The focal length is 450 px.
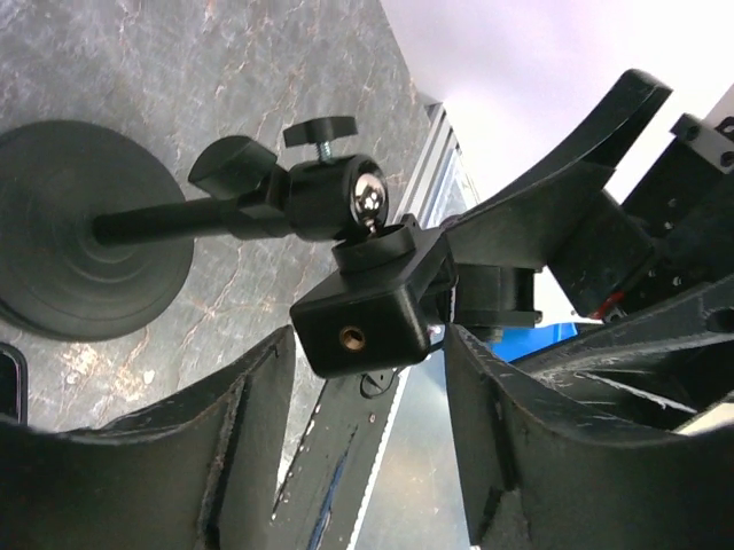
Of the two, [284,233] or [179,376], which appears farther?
[179,376]

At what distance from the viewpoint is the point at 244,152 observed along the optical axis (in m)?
0.130

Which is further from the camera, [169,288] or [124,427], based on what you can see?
[169,288]

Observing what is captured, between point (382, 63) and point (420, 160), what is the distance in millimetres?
128

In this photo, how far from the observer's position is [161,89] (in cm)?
27.2

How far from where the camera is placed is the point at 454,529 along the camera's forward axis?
629mm

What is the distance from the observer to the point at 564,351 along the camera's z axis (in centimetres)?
15.2

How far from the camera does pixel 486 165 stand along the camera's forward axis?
709 millimetres

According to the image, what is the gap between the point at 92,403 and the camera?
0.234 m

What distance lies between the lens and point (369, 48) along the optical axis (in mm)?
482

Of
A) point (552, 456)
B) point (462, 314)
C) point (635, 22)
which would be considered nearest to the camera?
point (552, 456)

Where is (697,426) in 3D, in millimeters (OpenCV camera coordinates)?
(118, 55, 162)

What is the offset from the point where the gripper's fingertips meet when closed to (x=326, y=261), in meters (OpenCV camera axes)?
(-0.041, -0.032, 0.257)

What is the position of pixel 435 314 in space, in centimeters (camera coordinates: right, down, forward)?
(6.0, 3.7, 44.2)

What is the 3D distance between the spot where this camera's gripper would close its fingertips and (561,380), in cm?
7.0

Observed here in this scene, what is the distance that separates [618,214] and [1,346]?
280 mm

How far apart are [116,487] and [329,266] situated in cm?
36.0

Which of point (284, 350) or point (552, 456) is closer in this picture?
point (552, 456)

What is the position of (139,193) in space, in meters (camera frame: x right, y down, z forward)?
(-0.128, -0.046, 0.243)

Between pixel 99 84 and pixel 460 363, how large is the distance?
24.7cm

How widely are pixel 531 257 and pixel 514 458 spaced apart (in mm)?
171

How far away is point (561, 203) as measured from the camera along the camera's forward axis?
0.208 metres

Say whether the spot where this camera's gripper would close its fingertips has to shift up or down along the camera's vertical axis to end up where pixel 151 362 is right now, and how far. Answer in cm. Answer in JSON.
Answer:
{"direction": "down", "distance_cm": 3.2}

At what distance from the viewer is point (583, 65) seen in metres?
0.539

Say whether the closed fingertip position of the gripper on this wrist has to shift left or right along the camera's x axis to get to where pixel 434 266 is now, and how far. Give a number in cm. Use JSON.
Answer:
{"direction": "right", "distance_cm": 2.1}

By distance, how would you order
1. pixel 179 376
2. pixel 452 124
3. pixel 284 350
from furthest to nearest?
pixel 452 124
pixel 179 376
pixel 284 350

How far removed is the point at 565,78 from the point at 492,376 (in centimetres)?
57.6
